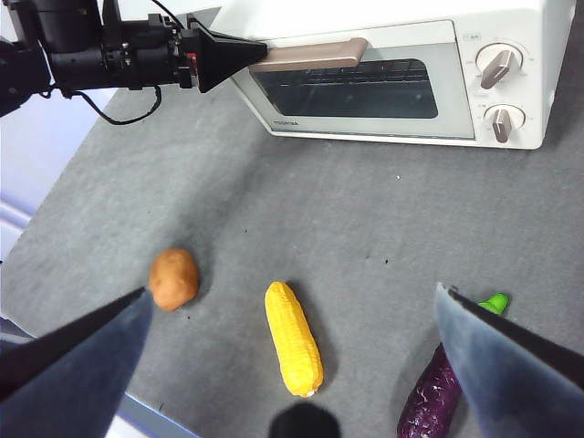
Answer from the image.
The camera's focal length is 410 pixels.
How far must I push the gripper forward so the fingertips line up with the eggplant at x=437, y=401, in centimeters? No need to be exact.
16
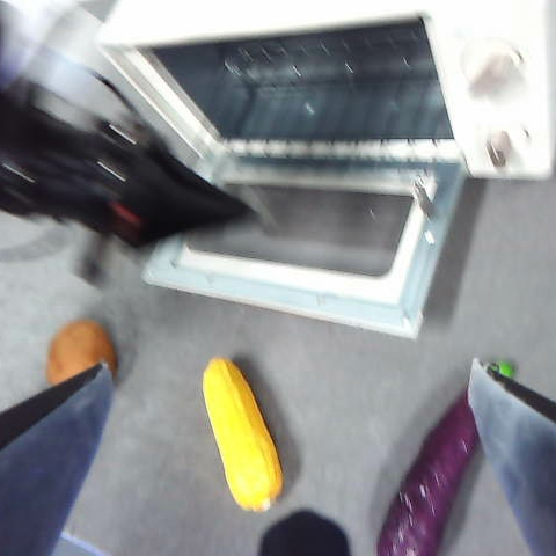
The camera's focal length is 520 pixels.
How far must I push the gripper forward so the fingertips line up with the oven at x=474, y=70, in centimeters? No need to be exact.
25
